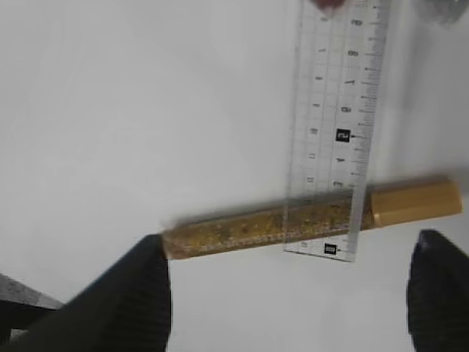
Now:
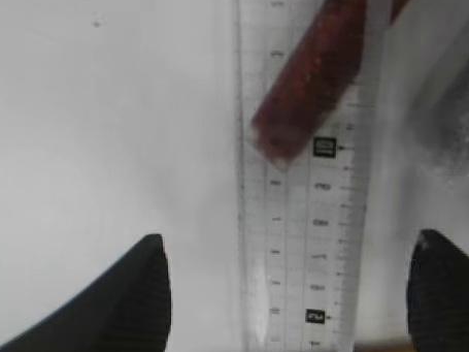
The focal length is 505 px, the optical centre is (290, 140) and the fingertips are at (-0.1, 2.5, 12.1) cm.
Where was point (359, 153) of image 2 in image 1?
out of view
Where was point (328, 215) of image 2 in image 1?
[359, 46]
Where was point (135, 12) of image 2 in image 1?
out of view
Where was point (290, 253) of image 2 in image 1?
[328, 79]
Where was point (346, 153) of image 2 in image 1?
out of view
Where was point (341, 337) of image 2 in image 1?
[361, 155]
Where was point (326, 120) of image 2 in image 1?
out of view
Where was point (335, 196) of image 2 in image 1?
[365, 30]
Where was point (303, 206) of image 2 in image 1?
[341, 40]
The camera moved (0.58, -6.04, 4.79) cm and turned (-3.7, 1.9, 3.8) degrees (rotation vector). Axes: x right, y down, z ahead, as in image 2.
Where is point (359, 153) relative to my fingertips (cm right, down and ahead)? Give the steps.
In image 1: out of view, so can't triangulate
Depth by eye ≈ 11.0 cm
Right of the camera = (x − centre x) × depth ÷ focal length = (359 − 290) × 11.0 ÷ 505 = 1.5 cm
Down from the camera = (y − centre y) × depth ÷ focal length = (153 − 140) × 11.0 ÷ 505 = 0.3 cm
From the fingertips = (right, down, depth) − fingertips = (1.5, 0.3, 11.0) − (-0.1, 2.5, 12.1) = (1.6, -2.2, -1.1) cm
Between the fingers? no
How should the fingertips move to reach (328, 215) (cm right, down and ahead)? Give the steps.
In image 1: (359, 46)
Lens distortion: small
With the camera's turn undone = (359, 46) rotated by (3.7, -1.9, -3.8) degrees = (335, 8)
Shift in y = 8 − 215 = -207 px
Pixels from centre = 8 − 140 = -132 px
Depth = (focal length × move down − pixels from centre × move ahead) ÷ shift = (505 × (-6.04) − (-132) × 4.79) ÷ (-207) = (-3050.2 − (-632.28)) ÷ (-207) = -2417.92 ÷ (-207) = 11.7 cm
Right of the camera = (x − centre x) × depth ÷ focal length = (328 − 290) × 11.7 ÷ 505 = 0.9 cm
Down from the camera = (y − centre y) × depth ÷ focal length = (215 − 140) × 11.7 ÷ 505 = 1.7 cm
From the fingertips = (right, down, depth) − fingertips = (0.9, 1.7, 11.7) − (-0.1, 2.5, 12.1) = (1.0, -0.8, -0.4) cm
Between the fingers? yes
